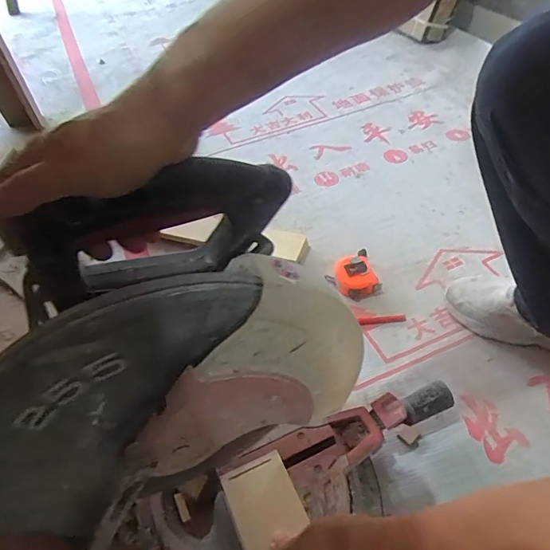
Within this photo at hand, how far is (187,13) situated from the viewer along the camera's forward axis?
1691mm

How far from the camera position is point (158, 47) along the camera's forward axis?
1425 mm

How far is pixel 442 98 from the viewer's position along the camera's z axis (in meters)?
1.122

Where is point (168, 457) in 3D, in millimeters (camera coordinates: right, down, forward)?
(-75, 128, 315)

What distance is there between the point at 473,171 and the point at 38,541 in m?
0.960

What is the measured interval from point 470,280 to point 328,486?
398mm

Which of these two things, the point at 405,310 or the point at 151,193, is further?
the point at 405,310

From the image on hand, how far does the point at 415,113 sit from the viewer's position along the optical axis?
1112mm

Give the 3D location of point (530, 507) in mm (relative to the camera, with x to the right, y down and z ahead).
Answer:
(105, 95, 184)

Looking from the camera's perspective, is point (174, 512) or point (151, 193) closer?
point (151, 193)

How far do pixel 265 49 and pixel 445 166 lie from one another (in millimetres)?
813

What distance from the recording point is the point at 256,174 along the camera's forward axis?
13.30 inches

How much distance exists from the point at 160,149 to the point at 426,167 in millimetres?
829

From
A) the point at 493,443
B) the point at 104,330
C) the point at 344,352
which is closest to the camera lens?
the point at 104,330

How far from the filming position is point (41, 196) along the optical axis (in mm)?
267

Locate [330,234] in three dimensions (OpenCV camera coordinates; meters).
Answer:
(0.105, -0.076, 0.848)

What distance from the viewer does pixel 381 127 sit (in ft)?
3.579

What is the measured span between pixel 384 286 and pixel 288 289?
1.722 feet

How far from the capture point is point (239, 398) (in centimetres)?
29.2

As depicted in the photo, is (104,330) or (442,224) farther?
(442,224)

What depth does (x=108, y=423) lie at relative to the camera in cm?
29.4

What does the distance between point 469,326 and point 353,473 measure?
305mm

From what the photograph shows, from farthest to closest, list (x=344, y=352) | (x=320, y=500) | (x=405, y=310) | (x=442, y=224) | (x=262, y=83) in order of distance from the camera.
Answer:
(x=442, y=224), (x=405, y=310), (x=320, y=500), (x=344, y=352), (x=262, y=83)
